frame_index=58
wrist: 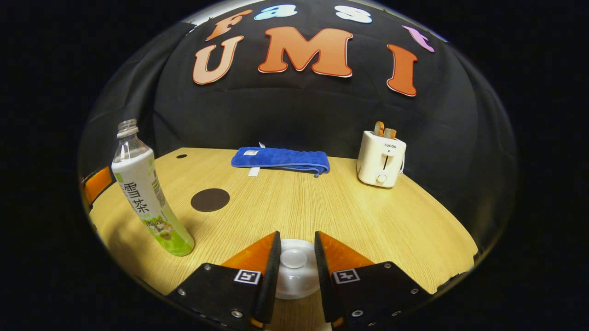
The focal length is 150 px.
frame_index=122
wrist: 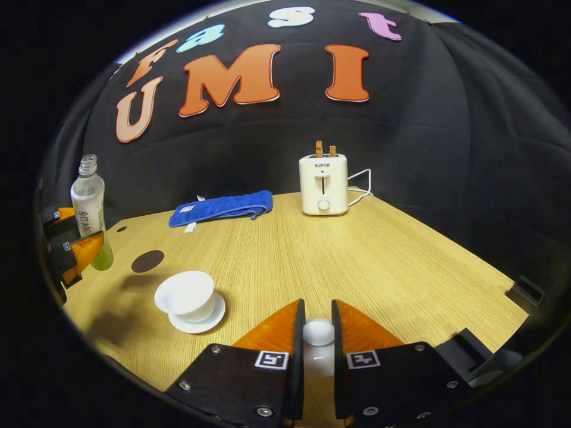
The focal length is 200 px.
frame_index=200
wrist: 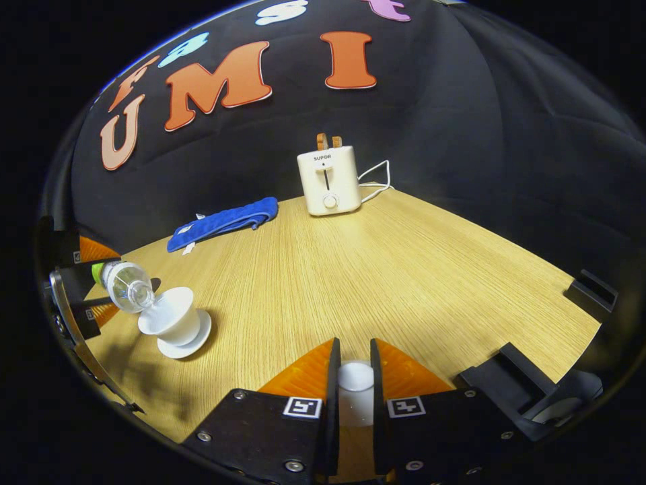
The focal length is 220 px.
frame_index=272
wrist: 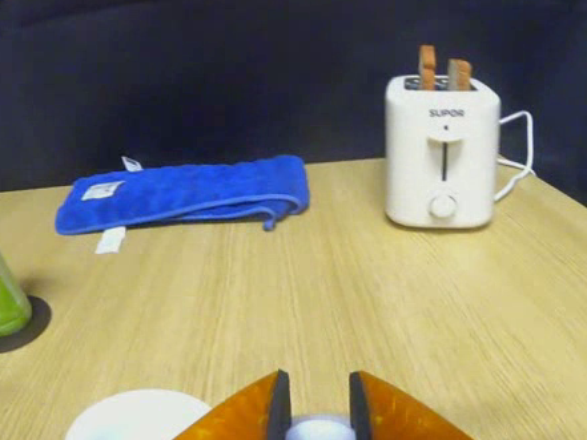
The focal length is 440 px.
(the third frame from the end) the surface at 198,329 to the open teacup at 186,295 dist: 5cm
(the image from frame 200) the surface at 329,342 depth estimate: 14cm
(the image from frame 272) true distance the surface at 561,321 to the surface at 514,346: 6cm
